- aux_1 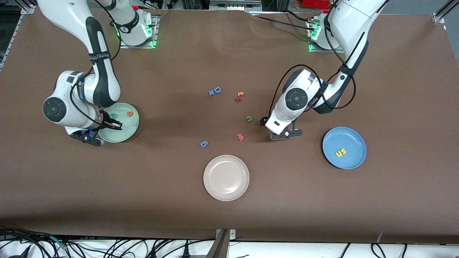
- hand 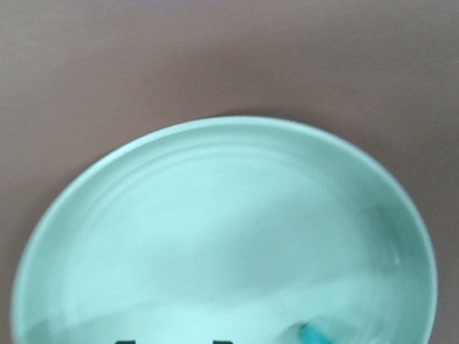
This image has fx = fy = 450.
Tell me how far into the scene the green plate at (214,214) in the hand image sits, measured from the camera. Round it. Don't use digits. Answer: nine inches
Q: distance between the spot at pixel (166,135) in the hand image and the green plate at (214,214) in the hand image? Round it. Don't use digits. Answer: two inches
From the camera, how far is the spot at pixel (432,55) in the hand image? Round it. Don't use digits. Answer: eight inches
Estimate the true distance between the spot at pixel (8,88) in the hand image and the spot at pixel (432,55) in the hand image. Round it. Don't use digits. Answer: seven inches
